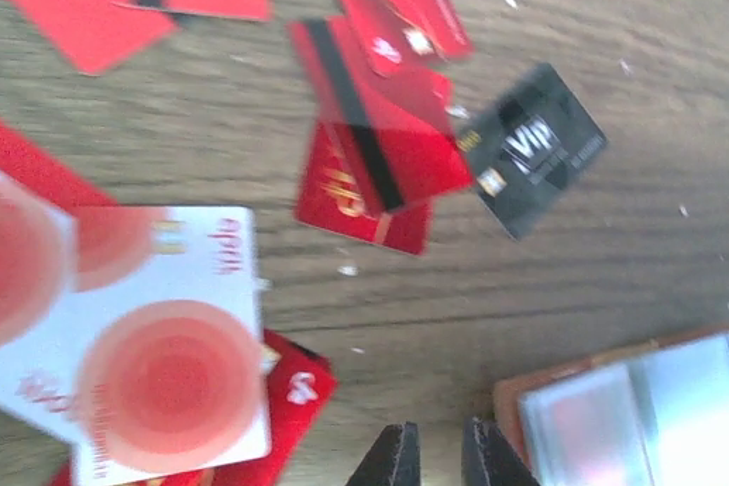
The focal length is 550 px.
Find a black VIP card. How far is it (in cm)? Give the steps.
Location: (528, 144)
Edge pixels: (494, 106), (563, 189)
Apparent span = sqrt((563 - 494)^2 + (189 - 106)^2) = 108 px
Physical span: about 5.2 cm
Distance = focal length * physical span / apparent span = 550 * 5.2 / 108 = 26.5 cm
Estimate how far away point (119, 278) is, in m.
0.175
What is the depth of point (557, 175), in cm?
26.6
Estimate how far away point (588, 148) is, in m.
0.279
